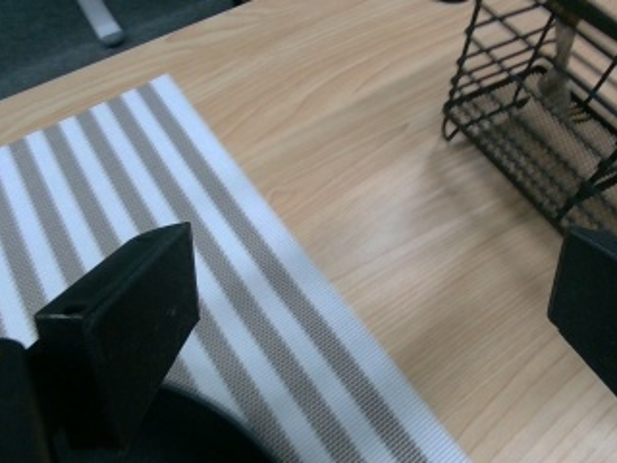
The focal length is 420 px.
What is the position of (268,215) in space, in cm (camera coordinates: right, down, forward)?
(-2.3, -1.0, 25.1)

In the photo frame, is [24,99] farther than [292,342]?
Yes

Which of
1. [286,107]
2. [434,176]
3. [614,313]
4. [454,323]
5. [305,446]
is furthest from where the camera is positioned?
[286,107]

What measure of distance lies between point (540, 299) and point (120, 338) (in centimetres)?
21.2

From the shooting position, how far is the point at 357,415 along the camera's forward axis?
192 mm

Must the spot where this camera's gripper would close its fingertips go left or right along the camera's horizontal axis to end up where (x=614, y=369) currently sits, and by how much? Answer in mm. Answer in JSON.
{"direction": "right", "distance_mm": 40}

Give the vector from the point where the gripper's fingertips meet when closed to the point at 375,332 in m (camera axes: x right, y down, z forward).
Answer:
(0.017, 0.044, 0.099)

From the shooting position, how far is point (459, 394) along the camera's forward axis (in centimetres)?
19.4

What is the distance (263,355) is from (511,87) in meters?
0.25

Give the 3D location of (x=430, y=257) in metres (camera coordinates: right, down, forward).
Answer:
(0.069, 0.015, 0.231)

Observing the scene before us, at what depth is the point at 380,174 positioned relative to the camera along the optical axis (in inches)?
10.32

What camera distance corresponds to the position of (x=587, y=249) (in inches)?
3.13

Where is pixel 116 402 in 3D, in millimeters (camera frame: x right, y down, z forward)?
(-30, 27, 68)

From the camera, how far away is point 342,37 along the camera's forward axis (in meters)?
0.33

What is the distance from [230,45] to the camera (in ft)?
1.10

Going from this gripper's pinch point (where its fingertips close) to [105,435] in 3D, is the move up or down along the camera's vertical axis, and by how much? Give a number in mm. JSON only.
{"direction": "down", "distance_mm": 25}

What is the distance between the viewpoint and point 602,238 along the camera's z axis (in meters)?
0.08

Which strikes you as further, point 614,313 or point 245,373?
point 245,373

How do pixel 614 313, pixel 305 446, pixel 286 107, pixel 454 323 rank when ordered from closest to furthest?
pixel 614 313 < pixel 305 446 < pixel 454 323 < pixel 286 107

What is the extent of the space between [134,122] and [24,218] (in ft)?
0.30

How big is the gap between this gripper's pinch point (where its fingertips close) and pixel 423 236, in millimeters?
135

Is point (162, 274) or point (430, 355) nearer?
point (162, 274)

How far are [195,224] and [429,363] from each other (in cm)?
15.1

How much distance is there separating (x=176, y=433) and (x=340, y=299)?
3.82 inches

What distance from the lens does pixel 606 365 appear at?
0.08 meters

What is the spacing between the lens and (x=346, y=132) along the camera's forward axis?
11.06 inches

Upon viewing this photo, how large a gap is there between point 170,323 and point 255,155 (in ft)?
0.66
